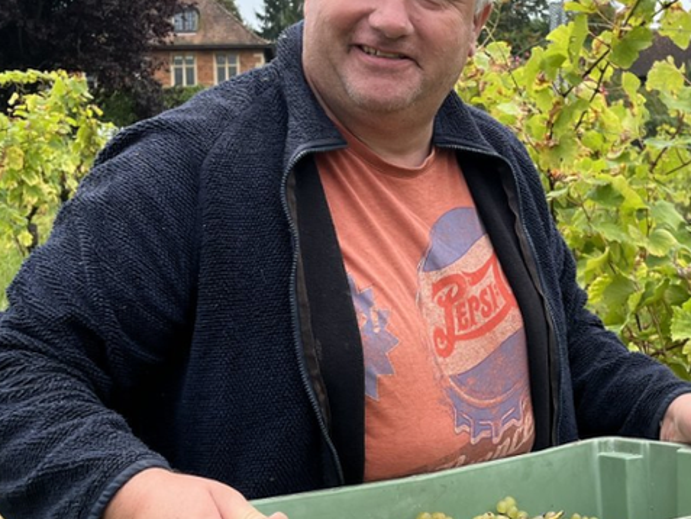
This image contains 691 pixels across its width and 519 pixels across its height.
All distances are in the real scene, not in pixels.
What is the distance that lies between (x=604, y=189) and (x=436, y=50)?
135cm

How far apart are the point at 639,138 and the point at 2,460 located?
105 inches

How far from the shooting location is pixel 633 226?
9.39 ft

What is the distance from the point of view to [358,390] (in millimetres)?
1464

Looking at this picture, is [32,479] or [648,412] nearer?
[32,479]

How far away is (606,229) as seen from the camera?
281 centimetres

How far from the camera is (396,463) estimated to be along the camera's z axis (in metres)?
1.53

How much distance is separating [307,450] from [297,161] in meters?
0.36

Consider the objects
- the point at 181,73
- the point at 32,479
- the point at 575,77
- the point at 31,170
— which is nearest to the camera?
the point at 32,479

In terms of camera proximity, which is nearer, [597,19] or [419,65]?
[419,65]

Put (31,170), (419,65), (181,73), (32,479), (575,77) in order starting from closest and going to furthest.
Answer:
(32,479) < (419,65) < (575,77) < (31,170) < (181,73)

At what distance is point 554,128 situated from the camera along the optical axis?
3.15 m

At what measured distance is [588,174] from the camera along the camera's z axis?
2908 millimetres

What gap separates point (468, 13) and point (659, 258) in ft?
4.81

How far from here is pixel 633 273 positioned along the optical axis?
2955 millimetres

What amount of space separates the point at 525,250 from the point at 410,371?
327 millimetres

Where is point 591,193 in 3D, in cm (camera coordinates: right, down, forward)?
(60, -16, 288)

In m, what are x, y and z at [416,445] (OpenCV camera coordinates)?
(0.09, 0.24, 1.53)

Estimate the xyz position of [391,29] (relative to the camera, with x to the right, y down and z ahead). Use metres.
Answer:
(0.06, -0.30, 1.56)

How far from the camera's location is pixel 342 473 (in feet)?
4.85

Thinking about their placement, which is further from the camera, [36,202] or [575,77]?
[36,202]

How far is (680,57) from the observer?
26752mm

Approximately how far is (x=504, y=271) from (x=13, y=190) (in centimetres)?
574
